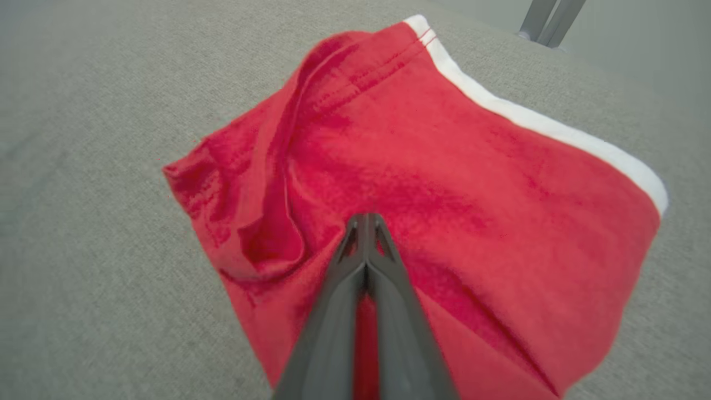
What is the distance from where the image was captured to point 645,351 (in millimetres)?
113

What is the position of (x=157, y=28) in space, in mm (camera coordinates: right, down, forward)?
(-187, -163, 250)

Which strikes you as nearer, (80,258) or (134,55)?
(80,258)

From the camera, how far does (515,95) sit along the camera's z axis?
197mm

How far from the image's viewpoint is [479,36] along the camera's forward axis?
0.812 feet

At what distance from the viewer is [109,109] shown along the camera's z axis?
19.5 cm

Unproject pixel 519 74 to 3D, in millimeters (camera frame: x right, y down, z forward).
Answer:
(130, -99, 214)

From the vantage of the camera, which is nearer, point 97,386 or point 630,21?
point 97,386

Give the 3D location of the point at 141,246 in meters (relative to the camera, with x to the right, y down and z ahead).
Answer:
(-0.114, 0.025, 0.143)

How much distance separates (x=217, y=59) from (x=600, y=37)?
1.883ft

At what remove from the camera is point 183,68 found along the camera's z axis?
213mm

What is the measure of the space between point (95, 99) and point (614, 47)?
0.68 m

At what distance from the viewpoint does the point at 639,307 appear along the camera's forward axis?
0.12 metres

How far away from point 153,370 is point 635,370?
210mm

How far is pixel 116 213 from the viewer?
0.505 ft

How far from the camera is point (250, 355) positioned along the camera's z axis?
0.386 ft

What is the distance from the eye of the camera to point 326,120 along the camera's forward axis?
0.13 meters

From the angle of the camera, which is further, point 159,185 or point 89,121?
point 89,121

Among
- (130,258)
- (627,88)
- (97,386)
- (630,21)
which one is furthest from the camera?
(630,21)

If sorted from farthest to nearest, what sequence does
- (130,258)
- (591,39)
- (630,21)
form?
(591,39)
(630,21)
(130,258)

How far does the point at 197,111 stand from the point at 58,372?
16.2 cm

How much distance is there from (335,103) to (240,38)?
0.17 metres

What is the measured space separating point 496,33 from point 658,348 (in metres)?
0.27
